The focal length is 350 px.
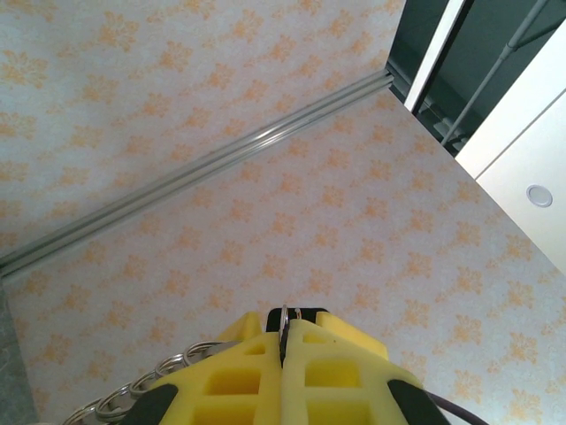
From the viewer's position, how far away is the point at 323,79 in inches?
29.64

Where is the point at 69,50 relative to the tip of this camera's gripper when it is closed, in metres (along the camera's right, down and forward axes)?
(-0.267, -0.242, 0.343)

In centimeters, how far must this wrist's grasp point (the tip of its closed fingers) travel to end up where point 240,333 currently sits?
3.0

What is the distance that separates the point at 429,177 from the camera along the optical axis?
755 mm

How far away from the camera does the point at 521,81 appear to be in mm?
1695

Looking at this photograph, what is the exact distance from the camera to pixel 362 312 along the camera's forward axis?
659 mm

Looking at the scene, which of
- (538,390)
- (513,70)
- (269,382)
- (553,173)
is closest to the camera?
(269,382)

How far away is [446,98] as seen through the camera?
2653 millimetres

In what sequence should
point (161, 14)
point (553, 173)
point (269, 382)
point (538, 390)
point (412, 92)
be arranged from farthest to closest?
point (412, 92) > point (553, 173) > point (538, 390) > point (161, 14) > point (269, 382)

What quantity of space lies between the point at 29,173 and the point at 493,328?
850mm

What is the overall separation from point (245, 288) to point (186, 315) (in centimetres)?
12.4

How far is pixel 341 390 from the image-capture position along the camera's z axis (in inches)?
2.38

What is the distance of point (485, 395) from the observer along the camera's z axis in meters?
0.60

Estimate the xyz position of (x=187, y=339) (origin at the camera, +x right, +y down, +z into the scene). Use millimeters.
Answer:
(-172, 236, 649)

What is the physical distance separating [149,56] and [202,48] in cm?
8.3

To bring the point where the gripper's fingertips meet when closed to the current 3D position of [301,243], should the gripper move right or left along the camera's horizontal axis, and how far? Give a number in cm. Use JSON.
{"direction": "right", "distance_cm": 4.5}

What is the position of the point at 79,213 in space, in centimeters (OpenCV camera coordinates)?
(-40.4, 0.1, 70.0)

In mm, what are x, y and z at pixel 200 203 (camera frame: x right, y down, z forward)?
(-170, -22, 754)

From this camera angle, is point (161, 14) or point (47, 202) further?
point (47, 202)

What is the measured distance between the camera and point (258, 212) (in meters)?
0.74

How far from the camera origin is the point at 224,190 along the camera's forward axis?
0.76 metres

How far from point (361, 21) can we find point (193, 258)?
571 millimetres

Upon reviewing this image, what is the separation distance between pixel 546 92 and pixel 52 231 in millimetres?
2037

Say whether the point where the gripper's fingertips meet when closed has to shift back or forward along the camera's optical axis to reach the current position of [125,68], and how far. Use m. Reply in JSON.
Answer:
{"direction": "forward", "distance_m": 0.403}

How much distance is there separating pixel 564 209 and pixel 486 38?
120.2cm

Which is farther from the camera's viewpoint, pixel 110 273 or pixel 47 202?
pixel 110 273

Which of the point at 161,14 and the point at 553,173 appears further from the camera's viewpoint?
the point at 553,173
